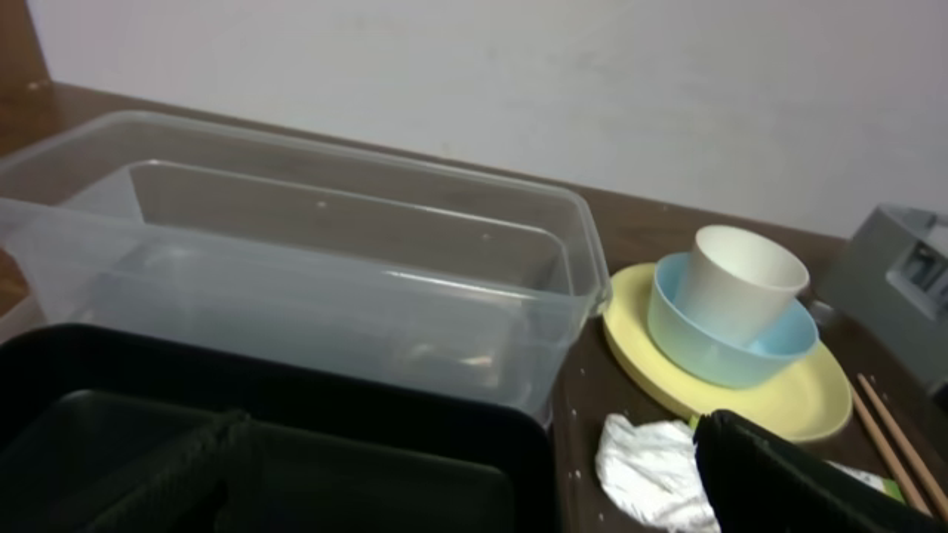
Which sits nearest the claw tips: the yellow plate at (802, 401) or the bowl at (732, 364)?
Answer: The bowl
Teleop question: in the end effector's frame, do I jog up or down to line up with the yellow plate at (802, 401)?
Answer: Down
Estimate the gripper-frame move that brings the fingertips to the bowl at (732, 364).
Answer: Right: 17.4 cm, down: 13.1 cm, forward: 19.3 cm
